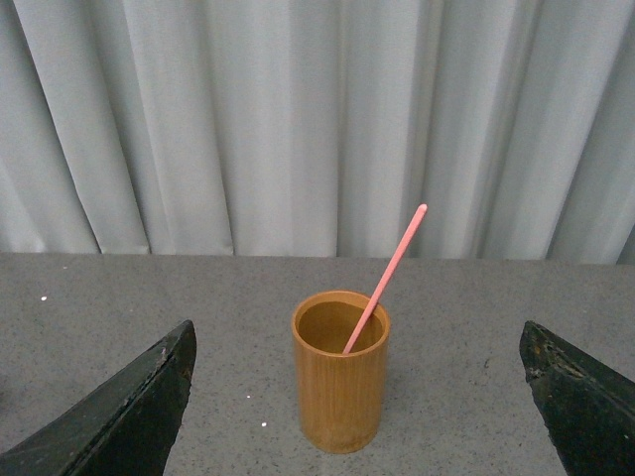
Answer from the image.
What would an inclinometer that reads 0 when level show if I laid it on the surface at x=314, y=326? roughly 87°
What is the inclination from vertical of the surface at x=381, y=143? roughly 3°
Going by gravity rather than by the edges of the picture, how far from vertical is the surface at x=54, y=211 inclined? roughly 4°
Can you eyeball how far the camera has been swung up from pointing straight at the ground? roughly 60°
